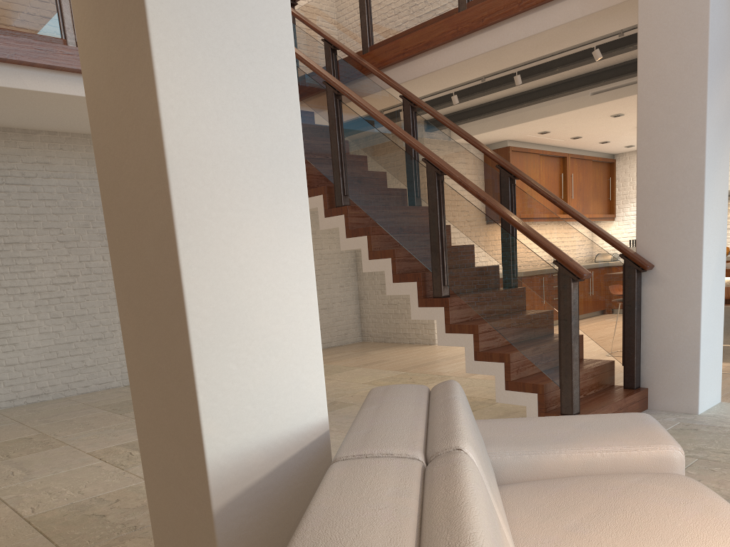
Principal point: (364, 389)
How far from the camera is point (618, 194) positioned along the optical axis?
11.2m

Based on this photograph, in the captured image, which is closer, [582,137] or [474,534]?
[474,534]

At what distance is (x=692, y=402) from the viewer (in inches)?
171

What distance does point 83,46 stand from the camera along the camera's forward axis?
5.82ft

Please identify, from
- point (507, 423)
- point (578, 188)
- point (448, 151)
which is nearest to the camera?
point (507, 423)

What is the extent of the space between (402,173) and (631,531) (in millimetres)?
3564

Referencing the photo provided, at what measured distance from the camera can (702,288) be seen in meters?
4.15

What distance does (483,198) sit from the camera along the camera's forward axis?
4.09 m

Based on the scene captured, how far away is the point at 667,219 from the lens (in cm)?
423

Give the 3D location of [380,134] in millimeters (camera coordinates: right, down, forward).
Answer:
(116, -1929, 4696)

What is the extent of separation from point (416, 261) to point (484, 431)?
2715 millimetres

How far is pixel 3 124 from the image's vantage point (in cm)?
624

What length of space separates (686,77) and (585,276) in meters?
1.55

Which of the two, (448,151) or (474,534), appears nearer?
(474,534)

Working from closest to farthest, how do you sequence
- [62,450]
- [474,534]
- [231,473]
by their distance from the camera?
[474,534] → [231,473] → [62,450]

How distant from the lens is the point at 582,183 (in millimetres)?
10498

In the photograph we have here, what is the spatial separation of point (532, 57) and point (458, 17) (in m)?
0.74

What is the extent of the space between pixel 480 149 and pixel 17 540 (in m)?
4.28

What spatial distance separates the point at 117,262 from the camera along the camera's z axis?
6.19ft

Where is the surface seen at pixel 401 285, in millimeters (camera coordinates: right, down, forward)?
(276, -794, 4771)

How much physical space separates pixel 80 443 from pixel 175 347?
3630mm

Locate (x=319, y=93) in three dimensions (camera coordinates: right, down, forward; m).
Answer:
(-0.37, -2.42, 5.09)
